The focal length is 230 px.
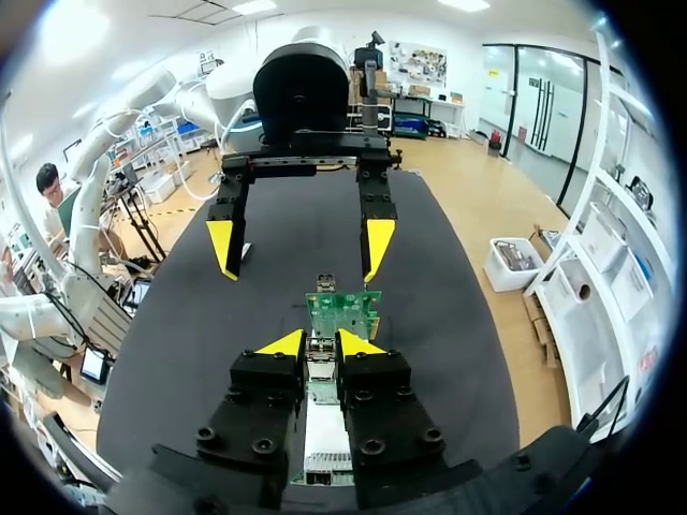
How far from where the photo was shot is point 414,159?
262.0cm

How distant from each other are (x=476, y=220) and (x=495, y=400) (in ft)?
6.102

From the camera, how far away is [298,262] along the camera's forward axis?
0.417 m

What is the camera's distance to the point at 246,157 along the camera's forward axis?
0.161 metres

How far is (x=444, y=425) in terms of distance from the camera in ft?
0.629

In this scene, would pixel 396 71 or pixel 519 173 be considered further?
pixel 396 71

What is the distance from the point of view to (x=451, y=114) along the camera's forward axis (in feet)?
11.153

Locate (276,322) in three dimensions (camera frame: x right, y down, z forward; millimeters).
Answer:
(-83, 109, 328)

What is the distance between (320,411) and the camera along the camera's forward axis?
225 millimetres

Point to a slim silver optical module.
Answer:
(320,370)

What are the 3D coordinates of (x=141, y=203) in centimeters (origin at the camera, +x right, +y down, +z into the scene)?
(-255.5, -64.9, 221.7)

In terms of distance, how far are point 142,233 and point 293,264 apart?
1557 millimetres

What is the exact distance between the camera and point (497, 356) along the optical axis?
0.791 feet

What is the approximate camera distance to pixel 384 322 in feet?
1.041

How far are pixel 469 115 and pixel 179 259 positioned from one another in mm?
5127

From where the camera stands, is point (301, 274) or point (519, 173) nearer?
point (301, 274)

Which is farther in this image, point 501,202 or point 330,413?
point 501,202

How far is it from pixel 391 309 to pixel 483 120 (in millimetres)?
5225
